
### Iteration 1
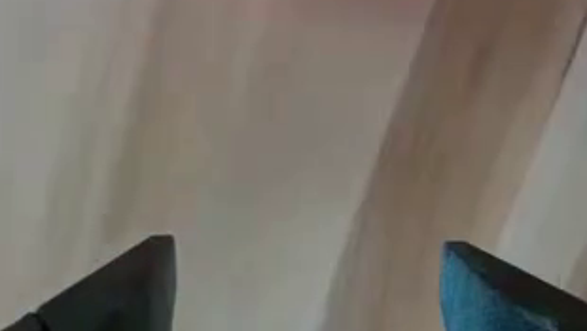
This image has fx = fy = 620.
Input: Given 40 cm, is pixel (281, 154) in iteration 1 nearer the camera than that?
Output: Yes

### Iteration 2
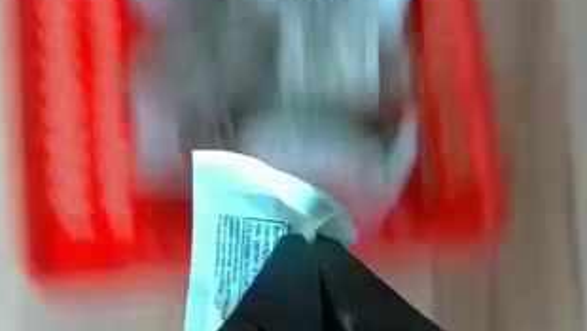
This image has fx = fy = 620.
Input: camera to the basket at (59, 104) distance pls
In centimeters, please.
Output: Approximately 16.3 cm
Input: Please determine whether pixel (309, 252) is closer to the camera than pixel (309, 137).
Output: Yes
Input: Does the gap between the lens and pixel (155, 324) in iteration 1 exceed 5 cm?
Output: Yes
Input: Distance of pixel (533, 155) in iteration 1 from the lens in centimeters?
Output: Approximately 18.1 cm

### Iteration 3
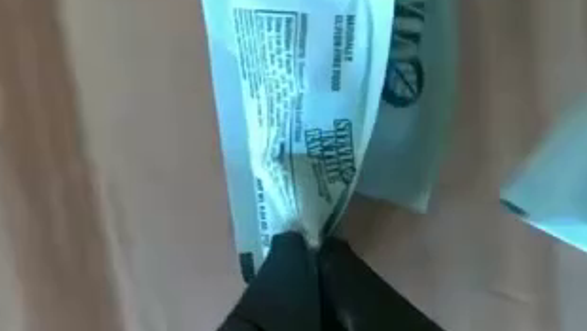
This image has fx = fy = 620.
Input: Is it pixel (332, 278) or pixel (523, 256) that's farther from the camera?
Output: Pixel (523, 256)

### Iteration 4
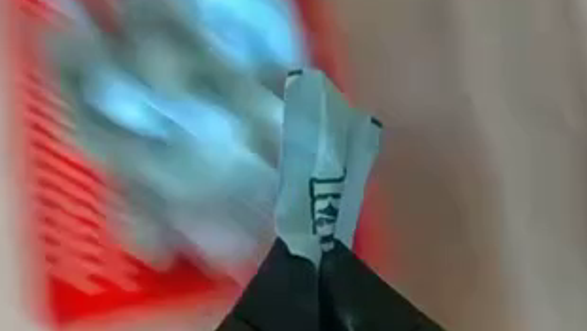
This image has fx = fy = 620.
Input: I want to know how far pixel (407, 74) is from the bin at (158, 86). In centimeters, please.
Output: Approximately 9.5 cm
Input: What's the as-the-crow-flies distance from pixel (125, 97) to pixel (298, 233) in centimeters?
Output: Approximately 14.8 cm
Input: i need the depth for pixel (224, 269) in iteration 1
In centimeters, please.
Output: Approximately 18.1 cm
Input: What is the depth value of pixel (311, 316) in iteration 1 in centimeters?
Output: Approximately 18.6 cm
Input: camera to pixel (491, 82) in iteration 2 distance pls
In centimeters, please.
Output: Approximately 19.4 cm
